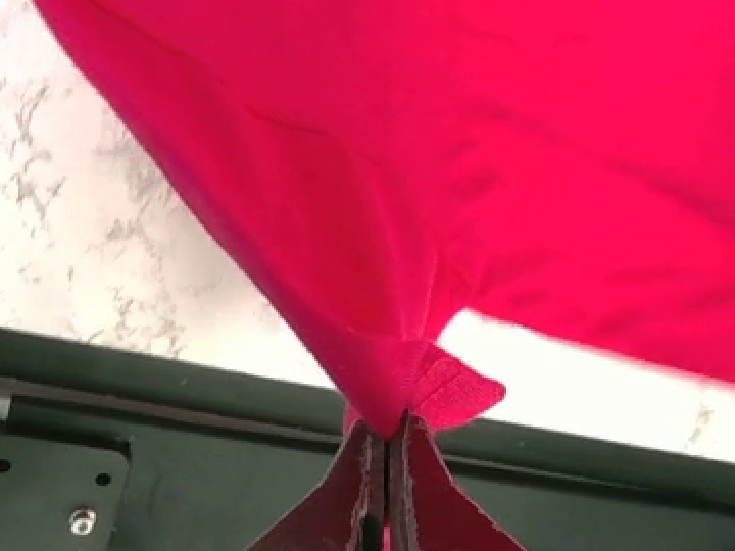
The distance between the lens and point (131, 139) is 32 centimeters.
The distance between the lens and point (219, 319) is 35 centimeters.
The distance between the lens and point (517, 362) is 40 centimeters.
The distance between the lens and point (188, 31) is 30 centimeters.
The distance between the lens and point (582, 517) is 45 centimeters.
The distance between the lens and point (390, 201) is 34 centimeters.
